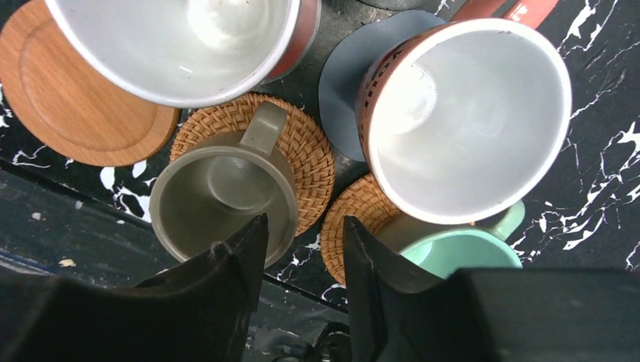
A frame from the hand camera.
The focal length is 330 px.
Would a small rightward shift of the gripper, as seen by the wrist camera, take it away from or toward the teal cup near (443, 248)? toward
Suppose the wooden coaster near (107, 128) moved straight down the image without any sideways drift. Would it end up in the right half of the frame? no
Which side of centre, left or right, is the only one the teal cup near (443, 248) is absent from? left
